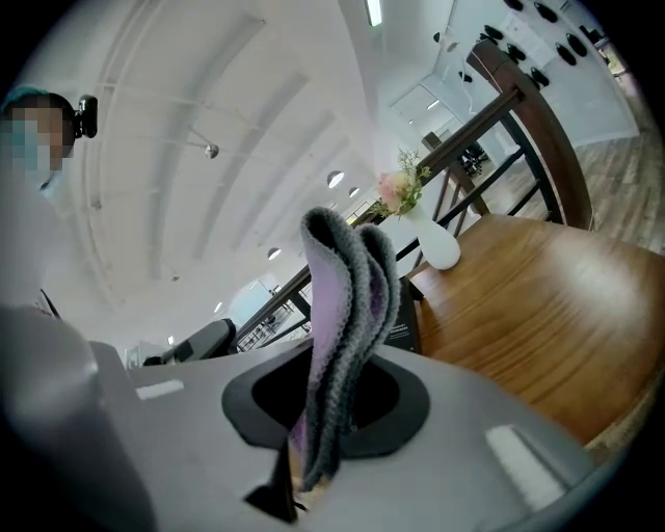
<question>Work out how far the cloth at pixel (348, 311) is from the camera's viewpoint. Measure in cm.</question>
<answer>7.1 cm.</answer>
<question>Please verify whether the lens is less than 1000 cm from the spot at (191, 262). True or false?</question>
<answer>True.</answer>
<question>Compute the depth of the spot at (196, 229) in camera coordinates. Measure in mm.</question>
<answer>3792 mm.</answer>
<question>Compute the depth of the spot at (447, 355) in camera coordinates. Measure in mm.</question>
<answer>256 mm.</answer>
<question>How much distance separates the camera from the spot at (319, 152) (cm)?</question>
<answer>435.8 cm.</answer>
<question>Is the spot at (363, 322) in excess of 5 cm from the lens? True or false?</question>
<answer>True.</answer>
